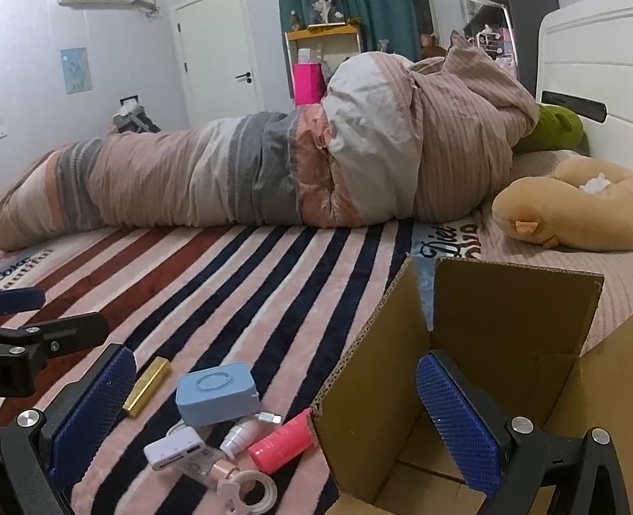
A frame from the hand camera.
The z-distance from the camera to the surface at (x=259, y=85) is 289.0cm.
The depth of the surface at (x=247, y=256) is 63.8cm.
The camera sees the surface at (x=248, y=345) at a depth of 41.4cm.
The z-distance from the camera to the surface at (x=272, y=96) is 291.9cm.
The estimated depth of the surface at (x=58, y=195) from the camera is 70.8cm.
